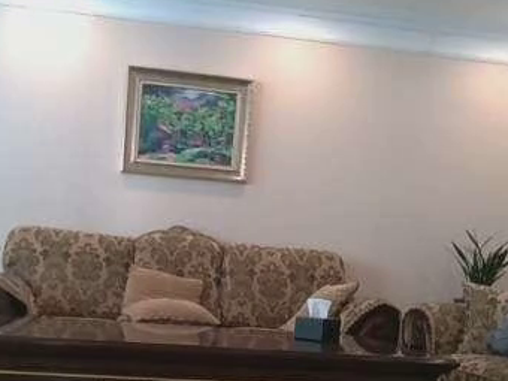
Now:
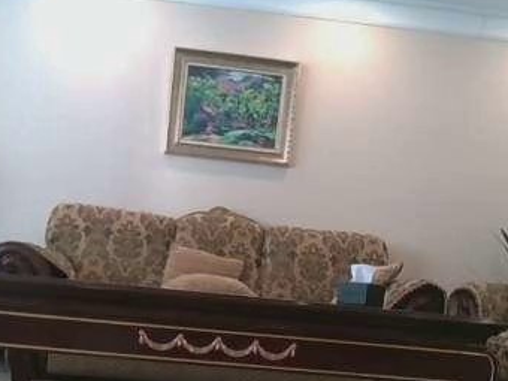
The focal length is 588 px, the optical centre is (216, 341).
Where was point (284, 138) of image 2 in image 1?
[240, 155]
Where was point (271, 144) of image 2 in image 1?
[227, 161]
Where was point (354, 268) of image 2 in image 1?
[311, 300]
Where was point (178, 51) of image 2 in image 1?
[132, 70]
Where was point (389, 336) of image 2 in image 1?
[344, 378]
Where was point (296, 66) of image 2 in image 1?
[250, 83]
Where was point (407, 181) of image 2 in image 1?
[361, 196]
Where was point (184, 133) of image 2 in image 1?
[140, 152]
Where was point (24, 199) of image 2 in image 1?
out of view
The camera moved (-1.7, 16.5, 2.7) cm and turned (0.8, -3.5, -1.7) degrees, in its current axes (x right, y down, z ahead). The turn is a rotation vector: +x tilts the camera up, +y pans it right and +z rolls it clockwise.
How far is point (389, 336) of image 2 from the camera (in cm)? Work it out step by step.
In image 1: (344, 378)
Lens distortion: small
Without the rotation = (344, 378) rotated by (-0.8, 3.5, 1.7) degrees = (381, 391)
Parallax in y = 391 - 336 = 55 px
Pixels from centre = 391 - 341 = 50 px
Depth = (focal length * move down - pixels from centre * move ahead) / parallax = (588 * 16.5 - 50 * 2.7) / 55 = (9702 - 135) / 55 = 9567 / 55 = 173.9 cm
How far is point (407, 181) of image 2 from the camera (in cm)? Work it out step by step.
In image 1: (361, 196)
Lens distortion: small
Without the rotation = (361, 196) rotated by (-0.8, 3.5, 1.7) degrees = (403, 207)
Parallax in y = 207 - 181 = 26 px
Pixels from centre = 207 - 341 = -134 px
Depth = (focal length * move down - pixels from centre * move ahead) / parallax = (588 * 16.5 - (-134) * 2.7) / 26 = (9702 - (-361.8)) / 26 = 10063.8 / 26 = 387.1 cm
